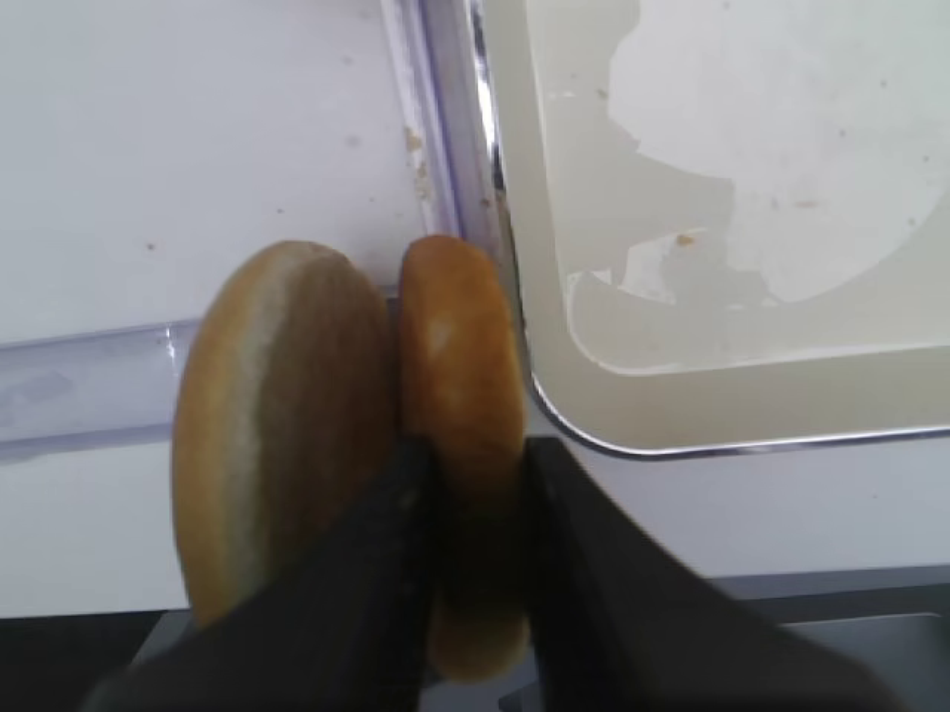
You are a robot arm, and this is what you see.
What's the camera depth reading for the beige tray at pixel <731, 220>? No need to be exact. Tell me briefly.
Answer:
The depth of the beige tray at pixel <731, 220> is 18 centimeters.
